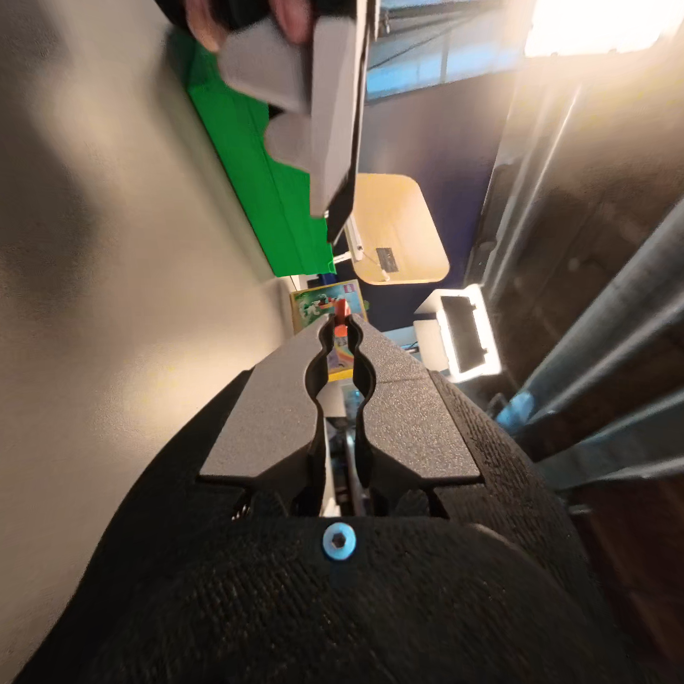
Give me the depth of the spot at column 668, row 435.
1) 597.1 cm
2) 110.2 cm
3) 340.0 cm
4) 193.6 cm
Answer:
4
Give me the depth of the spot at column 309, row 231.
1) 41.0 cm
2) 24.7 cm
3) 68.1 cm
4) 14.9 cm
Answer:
1
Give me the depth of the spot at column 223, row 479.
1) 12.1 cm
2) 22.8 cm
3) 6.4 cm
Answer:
3
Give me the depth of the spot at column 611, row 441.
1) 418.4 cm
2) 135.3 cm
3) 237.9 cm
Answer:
3
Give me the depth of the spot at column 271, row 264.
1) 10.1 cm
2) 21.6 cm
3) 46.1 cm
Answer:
3
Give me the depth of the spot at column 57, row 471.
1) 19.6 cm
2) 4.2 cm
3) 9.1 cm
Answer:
3
